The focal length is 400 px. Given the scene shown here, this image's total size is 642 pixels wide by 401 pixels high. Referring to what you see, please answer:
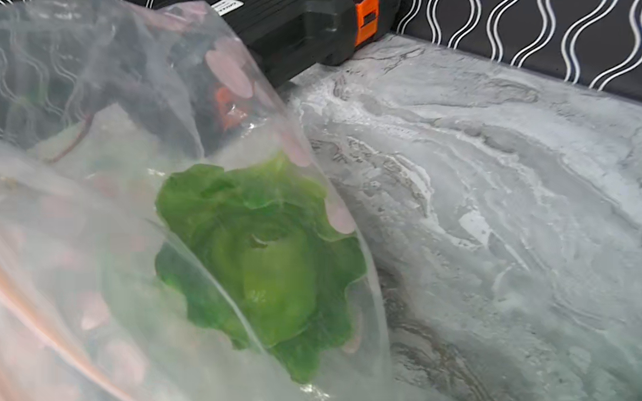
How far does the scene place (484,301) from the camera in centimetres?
33.1

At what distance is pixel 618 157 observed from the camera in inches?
17.20

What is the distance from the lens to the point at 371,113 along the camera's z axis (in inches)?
19.43

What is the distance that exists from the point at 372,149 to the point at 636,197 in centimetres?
20.5

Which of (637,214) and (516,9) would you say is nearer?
(637,214)

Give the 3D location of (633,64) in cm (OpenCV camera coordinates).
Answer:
(30.1, -12.6, 51.8)

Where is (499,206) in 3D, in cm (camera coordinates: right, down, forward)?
(14.2, 0.6, 39.5)

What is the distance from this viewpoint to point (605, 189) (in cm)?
41.0

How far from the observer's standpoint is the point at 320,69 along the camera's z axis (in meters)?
0.56

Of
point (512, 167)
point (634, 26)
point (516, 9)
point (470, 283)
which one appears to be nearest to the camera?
point (470, 283)

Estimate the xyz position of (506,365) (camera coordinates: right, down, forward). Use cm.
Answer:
(11.4, 10.2, 29.8)

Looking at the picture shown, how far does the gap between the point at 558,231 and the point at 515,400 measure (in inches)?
5.75

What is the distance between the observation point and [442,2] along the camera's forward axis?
1.963 feet

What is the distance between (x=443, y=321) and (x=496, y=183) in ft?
0.49

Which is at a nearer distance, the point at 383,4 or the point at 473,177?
the point at 473,177

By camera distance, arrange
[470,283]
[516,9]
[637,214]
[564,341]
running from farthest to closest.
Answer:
[516,9] → [637,214] → [470,283] → [564,341]

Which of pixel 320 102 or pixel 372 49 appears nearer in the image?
pixel 320 102

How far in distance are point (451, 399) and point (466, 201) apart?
6.76 inches

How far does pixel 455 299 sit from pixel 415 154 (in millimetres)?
158

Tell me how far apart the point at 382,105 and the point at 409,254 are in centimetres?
20.6

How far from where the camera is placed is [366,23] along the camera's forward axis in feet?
1.83

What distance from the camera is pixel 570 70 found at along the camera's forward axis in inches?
21.73

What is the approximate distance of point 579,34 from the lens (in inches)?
20.96
